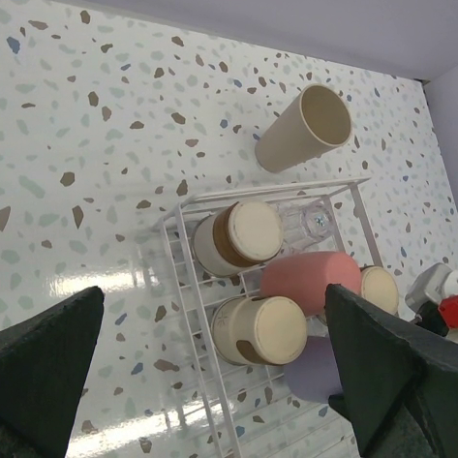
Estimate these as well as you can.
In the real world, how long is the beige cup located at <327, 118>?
Approx. 13.6 centimeters
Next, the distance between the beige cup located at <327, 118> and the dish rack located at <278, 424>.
Approx. 41.2 centimeters
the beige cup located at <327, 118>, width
Approx. 7.5 centimeters
